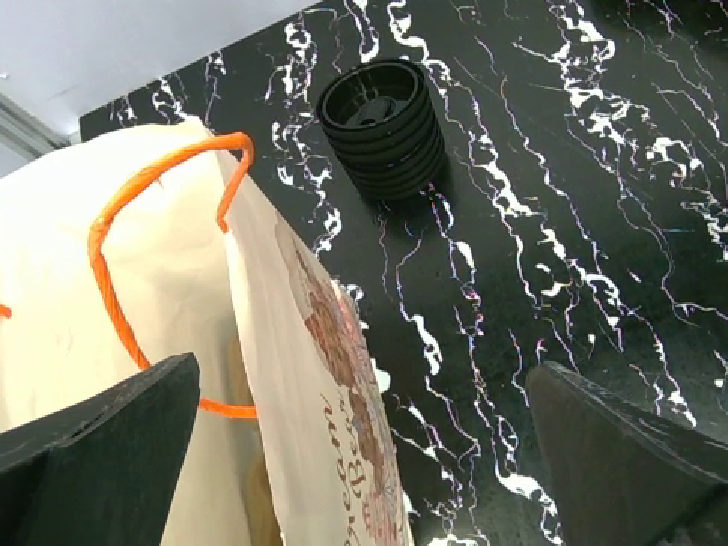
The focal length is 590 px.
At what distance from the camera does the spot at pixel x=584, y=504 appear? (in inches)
about 4 in
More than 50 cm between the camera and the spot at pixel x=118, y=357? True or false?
false
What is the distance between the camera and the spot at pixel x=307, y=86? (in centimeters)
about 61 cm
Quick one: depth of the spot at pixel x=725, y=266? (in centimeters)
about 43 cm
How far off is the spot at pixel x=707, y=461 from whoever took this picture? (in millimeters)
about 82 mm
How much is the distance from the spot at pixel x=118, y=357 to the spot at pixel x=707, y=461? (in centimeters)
about 27 cm
